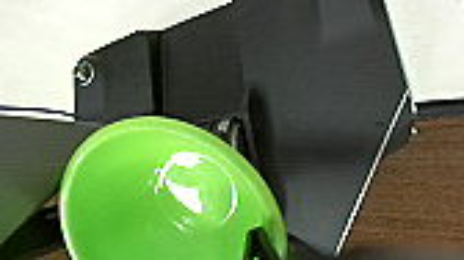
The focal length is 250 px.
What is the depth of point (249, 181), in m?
0.115
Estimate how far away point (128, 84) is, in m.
0.527
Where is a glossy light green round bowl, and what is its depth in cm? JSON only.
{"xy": [172, 195], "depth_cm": 17.1}
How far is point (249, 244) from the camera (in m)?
0.118
